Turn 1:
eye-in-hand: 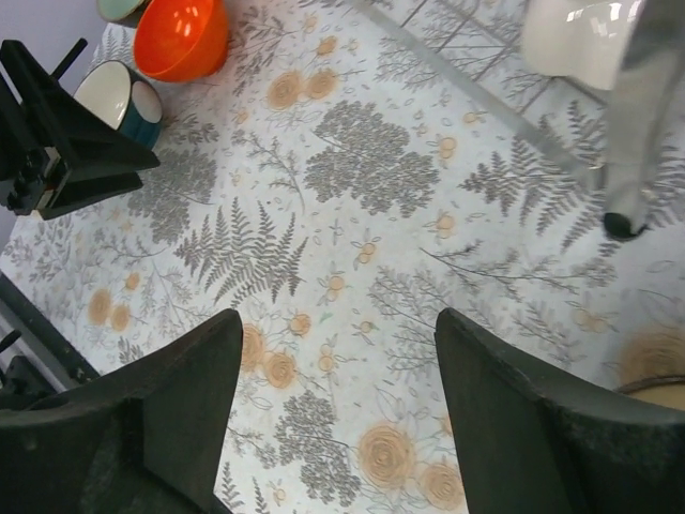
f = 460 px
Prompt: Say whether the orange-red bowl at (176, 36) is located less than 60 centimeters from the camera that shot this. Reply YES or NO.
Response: YES

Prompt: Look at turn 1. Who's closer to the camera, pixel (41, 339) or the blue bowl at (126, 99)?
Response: the blue bowl at (126, 99)

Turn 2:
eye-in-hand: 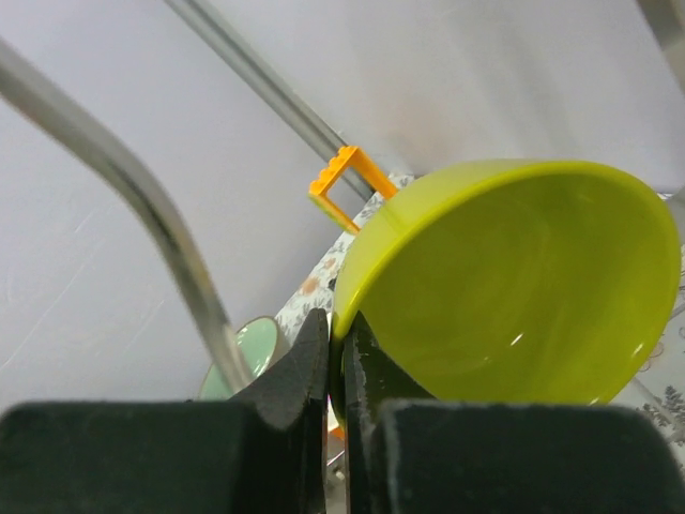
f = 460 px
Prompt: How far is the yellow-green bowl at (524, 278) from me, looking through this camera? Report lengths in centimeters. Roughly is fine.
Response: 18 centimeters

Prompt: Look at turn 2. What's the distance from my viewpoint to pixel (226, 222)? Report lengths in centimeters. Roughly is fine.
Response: 61 centimeters

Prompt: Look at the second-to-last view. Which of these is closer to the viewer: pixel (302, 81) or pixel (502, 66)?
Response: pixel (502, 66)

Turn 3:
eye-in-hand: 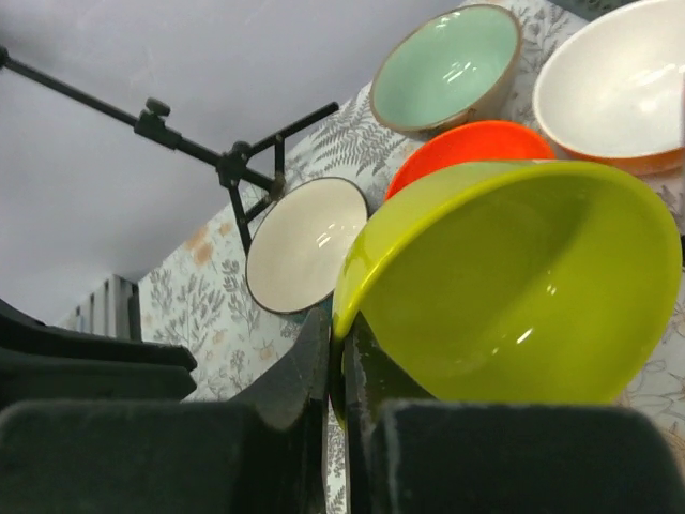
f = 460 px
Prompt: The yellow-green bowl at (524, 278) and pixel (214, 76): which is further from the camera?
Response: pixel (214, 76)

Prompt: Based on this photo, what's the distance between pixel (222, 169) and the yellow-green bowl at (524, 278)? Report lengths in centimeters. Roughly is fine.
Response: 35 centimeters

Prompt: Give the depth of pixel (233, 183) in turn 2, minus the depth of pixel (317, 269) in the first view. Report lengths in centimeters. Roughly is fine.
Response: 24 centimeters

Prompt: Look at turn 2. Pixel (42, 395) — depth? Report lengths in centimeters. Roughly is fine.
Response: 56 centimeters

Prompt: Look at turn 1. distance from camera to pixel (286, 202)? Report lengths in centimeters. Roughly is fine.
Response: 40 centimeters

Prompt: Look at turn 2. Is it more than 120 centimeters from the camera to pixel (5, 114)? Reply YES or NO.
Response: NO

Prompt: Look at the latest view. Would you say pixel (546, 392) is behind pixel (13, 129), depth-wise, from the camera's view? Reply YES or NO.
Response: NO

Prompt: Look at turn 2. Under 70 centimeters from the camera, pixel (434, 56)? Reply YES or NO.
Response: YES

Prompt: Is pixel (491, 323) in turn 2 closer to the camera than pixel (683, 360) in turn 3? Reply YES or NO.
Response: YES

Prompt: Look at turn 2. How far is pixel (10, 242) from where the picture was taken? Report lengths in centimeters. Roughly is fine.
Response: 51 centimeters

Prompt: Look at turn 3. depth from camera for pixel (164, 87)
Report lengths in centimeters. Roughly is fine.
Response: 48 centimeters

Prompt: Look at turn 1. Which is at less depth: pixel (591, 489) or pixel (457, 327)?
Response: pixel (591, 489)

